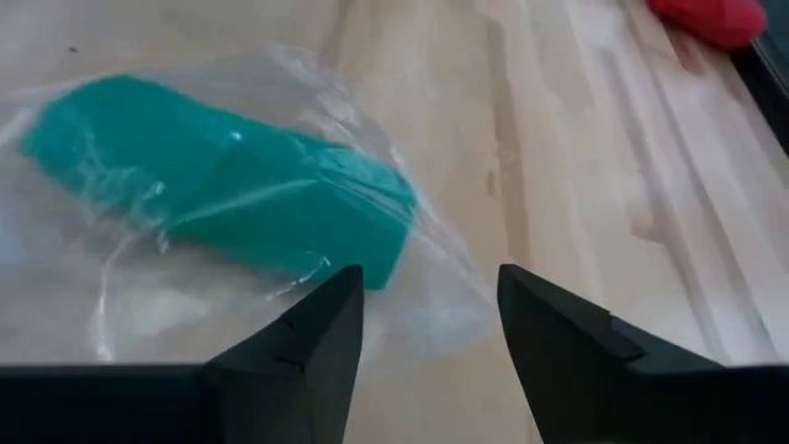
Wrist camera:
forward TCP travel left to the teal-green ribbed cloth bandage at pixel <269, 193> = 3cm
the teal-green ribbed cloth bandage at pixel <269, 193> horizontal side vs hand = Left
